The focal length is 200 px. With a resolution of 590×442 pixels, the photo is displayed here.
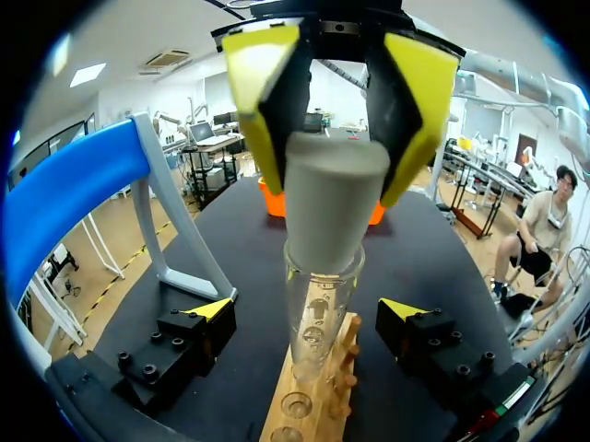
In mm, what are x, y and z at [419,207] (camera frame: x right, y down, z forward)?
(349, -68, 516)

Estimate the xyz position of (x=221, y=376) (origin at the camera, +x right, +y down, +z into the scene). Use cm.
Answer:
(-9.8, 17.3, 16.8)

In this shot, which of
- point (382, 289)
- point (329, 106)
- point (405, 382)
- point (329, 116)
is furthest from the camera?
point (329, 106)

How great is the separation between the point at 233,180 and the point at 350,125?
229.6cm

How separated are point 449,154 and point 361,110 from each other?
10.282ft

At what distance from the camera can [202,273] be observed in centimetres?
30.5

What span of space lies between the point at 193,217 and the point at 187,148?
2.515 ft

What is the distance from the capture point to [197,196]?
6.780 feet

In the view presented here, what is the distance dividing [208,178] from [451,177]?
472.2 cm

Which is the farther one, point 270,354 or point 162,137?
point 162,137

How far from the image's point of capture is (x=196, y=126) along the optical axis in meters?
1.71

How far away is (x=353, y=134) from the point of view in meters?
1.92

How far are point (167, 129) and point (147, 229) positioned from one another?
4006 mm

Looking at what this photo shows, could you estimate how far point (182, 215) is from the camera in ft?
0.61

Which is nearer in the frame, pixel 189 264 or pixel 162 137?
pixel 189 264

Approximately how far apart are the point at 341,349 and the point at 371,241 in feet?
0.80

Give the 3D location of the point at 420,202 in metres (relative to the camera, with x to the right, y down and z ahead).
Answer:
(0.376, -0.091, 0.549)

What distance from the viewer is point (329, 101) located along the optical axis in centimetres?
412.5

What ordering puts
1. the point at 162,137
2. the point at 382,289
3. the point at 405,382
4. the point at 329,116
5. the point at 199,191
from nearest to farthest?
the point at 405,382, the point at 382,289, the point at 199,191, the point at 162,137, the point at 329,116

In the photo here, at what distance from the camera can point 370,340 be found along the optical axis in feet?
0.70

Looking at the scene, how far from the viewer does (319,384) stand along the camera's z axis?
0.523 feet

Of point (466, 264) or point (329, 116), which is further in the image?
point (329, 116)

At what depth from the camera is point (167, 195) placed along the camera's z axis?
0.17m
